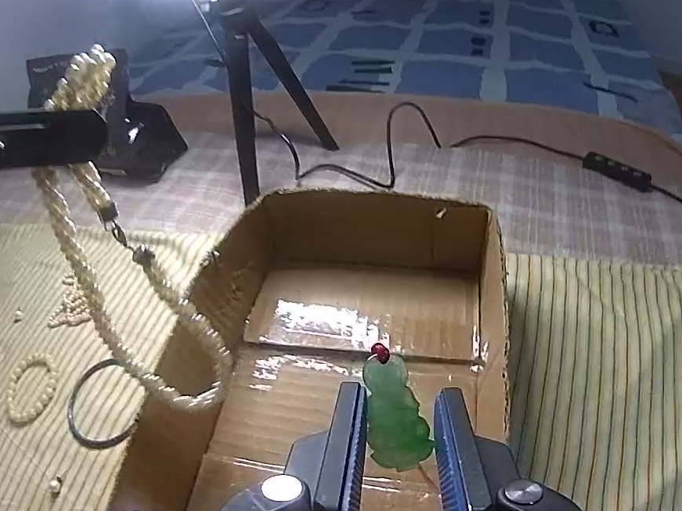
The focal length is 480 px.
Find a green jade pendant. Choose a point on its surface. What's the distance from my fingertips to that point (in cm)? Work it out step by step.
Where the fingertips would meet: at (398, 403), depth ≈ 12.9 cm
Green jade pendant: at (399, 443), depth ≈ 11.6 cm
Ahead = object depth - fingertip depth = 11.6 - 12.9 = -1.3 cm
Right of the fingertips ≈ 0.0 cm
Down from the fingertips ≈ 0.7 cm
Straight-line distance = sqrt(ahead^2 + right^2 + down^2) = sqrt((-1.3)^2 + 0.0^2 + 0.7^2) = 1.5 cm
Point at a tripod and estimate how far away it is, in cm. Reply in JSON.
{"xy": [225, 8], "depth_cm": 34.5}
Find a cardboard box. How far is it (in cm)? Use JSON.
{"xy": [317, 276], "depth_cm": 34.5}
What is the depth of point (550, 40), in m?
0.73
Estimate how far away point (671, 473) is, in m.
0.23
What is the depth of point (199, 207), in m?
0.42
